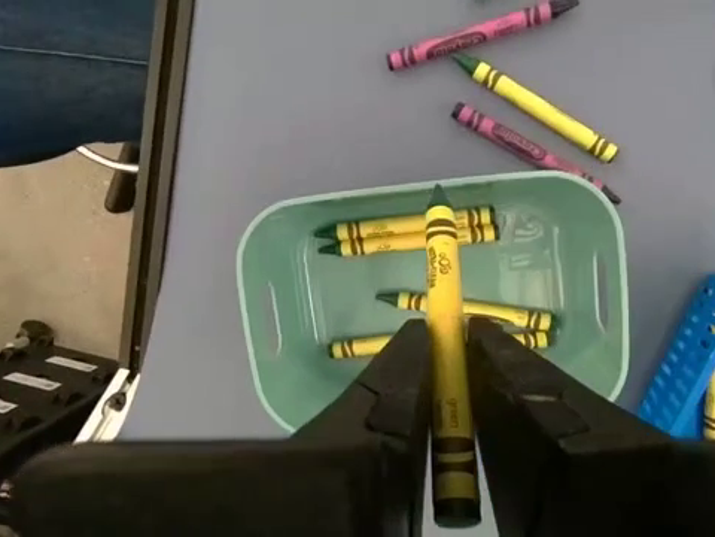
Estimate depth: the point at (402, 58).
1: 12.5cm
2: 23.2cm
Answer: 2: 23.2cm
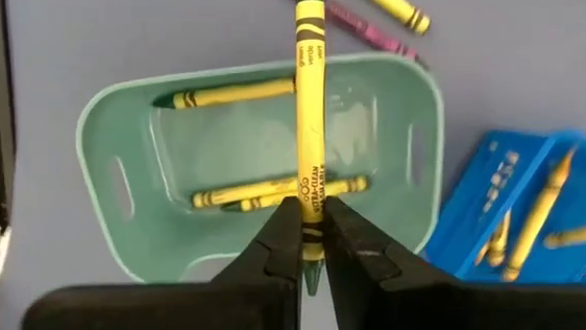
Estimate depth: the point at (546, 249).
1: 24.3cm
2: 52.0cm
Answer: 1: 24.3cm
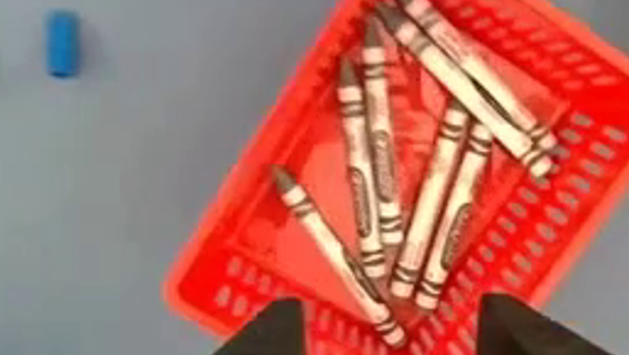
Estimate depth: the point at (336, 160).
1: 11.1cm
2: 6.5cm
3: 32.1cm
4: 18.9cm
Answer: 3: 32.1cm
